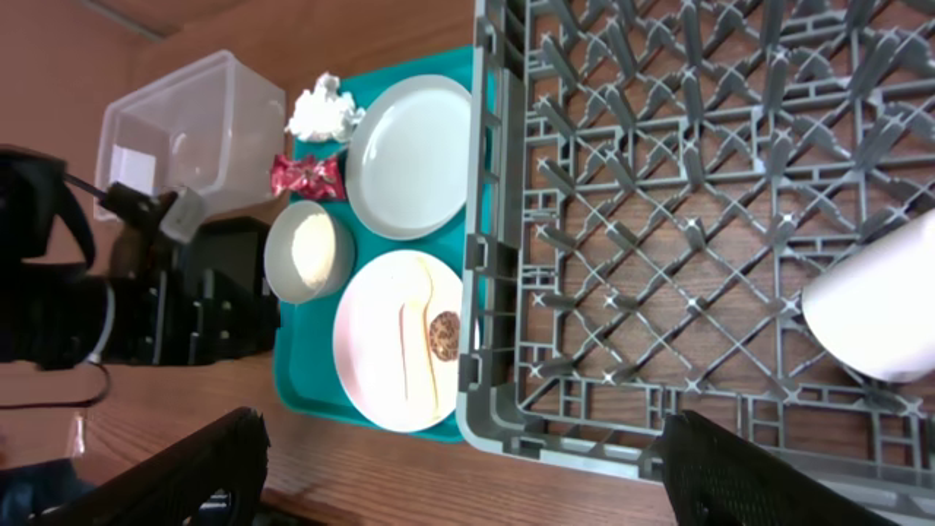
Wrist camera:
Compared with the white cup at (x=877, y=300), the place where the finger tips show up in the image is lower.
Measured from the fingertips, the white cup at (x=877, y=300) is 11.0 inches away.
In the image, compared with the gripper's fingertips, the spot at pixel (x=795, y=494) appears lower.
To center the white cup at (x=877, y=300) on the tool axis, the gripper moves 8.9 inches right and 2.2 inches down.
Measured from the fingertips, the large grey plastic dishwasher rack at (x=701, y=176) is 14.0 inches away.
